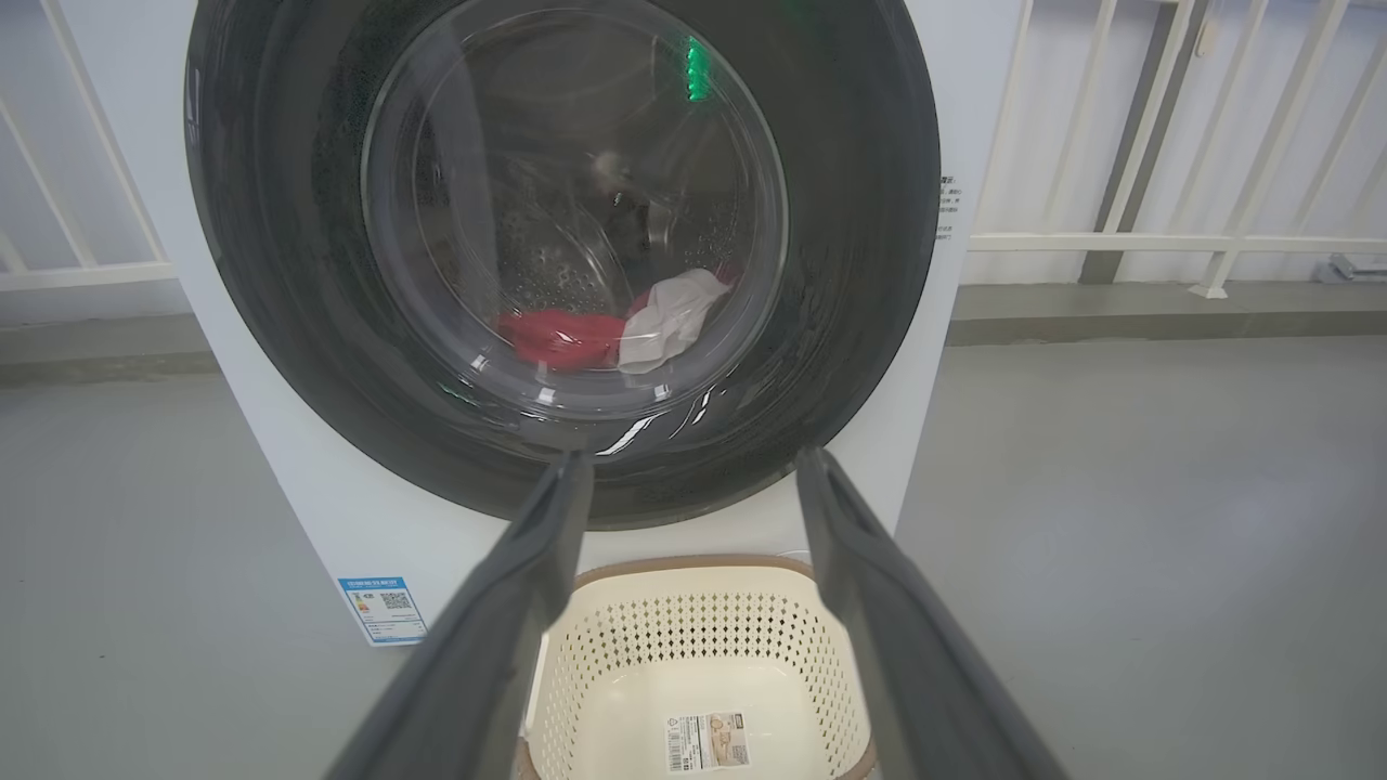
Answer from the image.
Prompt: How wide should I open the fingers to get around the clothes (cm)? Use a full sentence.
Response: The span of the clothes from edge to edge is 5.7 centimetres.

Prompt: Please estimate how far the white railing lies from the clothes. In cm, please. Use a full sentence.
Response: The white railing and the clothes sit about 142.9 centimetres from each other.

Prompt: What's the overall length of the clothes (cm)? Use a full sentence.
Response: The actual length of the clothes is close to 11.4 centimetres.

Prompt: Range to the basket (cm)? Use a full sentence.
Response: Looking through the camera, the basket is about 58.5 centimetres away.

